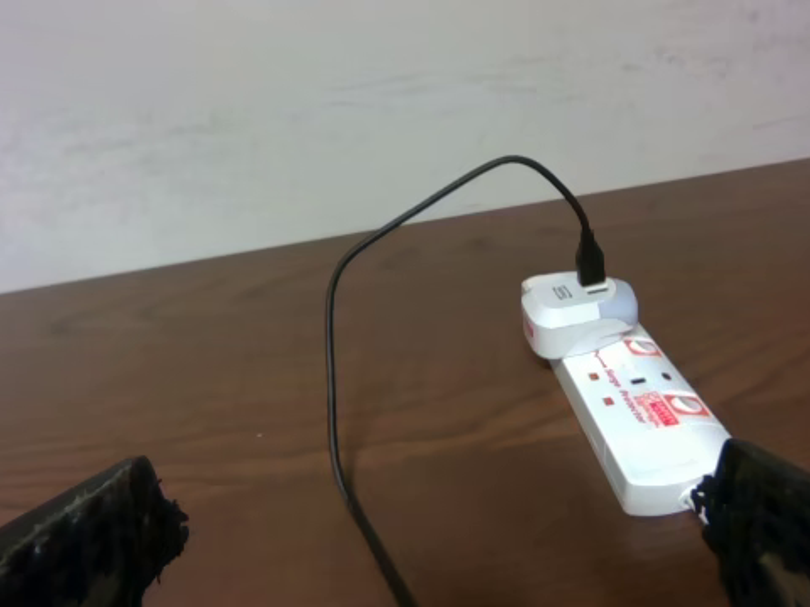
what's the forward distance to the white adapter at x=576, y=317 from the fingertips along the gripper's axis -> about 22.5 centimeters
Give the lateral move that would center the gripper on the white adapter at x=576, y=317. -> right by 9.1 centimeters
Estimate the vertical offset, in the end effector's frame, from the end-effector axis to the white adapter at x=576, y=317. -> down by 7.5 centimeters
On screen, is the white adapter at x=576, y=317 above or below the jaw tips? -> above
